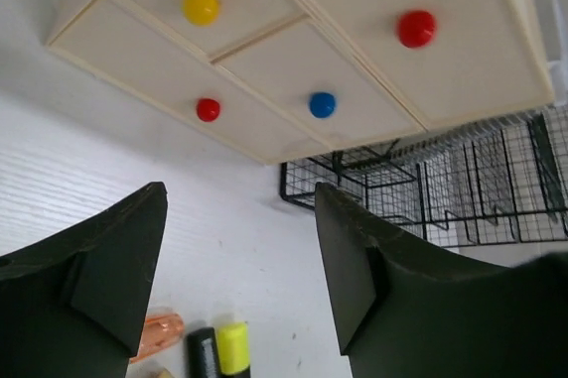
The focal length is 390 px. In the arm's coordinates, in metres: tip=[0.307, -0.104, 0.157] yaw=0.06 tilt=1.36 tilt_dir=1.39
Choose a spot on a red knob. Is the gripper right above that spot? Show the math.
Red knob: at (416, 28)
Going straight down, the gripper lands at: (70, 230)
Gap right in the picture ~ 0.070 m
Gap up in the picture ~ 0.085 m
Picture right, in the arm's axes = (cos(yaw), sin(yaw)) = (cos(0.06), sin(0.06)) = (0.998, 0.060)
Picture up, in the arm's axes = (-sin(yaw), cos(yaw)) = (-0.060, 0.998)
Move = gap right * picture right + gap up * picture up = 0.070 * (0.998, 0.060) + 0.085 * (-0.060, 0.998) = (0.065, 0.089) m
Target = tip + move = (0.307, -0.104) + (0.065, 0.089) = (0.372, -0.015) m
Length of the move = sqrt(0.065**2 + 0.089**2) = 0.110 m
Lined up (within 0.02 m)? 0.110 >= 0.02, so no
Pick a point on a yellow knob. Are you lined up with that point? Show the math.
Yellow knob: at (201, 5)
Going straight down, the gripper lands at: (70, 230)
Gap right in the picture ~ -0.004 m
Gap up in the picture ~ 0.097 m
Picture right, in the arm's axes = (cos(yaw), sin(yaw)) = (cos(0.06), sin(0.06)) = (0.998, 0.060)
Picture up, in the arm's axes = (-sin(yaw), cos(yaw)) = (-0.060, 0.998)
Move = gap right * picture right + gap up * picture up = -0.004 * (0.998, 0.060) + 0.097 * (-0.060, 0.998) = (-0.010, 0.097) m
Target = tip + move = (0.307, -0.104) + (-0.010, 0.097) = (0.297, -0.007) m
Length of the move = sqrt((-0.010)**2 + 0.097**2) = 0.098 m
Lined up (within 0.02 m)? 0.098 >= 0.02, so no
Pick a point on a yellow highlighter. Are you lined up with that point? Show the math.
Yellow highlighter: at (231, 335)
Going straight down, the gripper lands at: (70, 230)
Gap right in the picture ~ 0.133 m
Gap up in the picture ~ -0.070 m
Picture right, in the arm's axes = (cos(yaw), sin(yaw)) = (cos(0.06), sin(0.06)) = (0.998, 0.060)
Picture up, in the arm's axes = (-sin(yaw), cos(yaw)) = (-0.060, 0.998)
Move = gap right * picture right + gap up * picture up = 0.133 * (0.998, 0.060) + (-0.070) * (-0.060, 0.998) = (0.137, -0.062) m
Target = tip + move = (0.307, -0.104) + (0.137, -0.062) = (0.444, -0.166) m
Length of the move = sqrt(0.137**2 + (-0.062)**2) = 0.150 m
Lined up (within 0.02 m)? 0.150 >= 0.02, so no
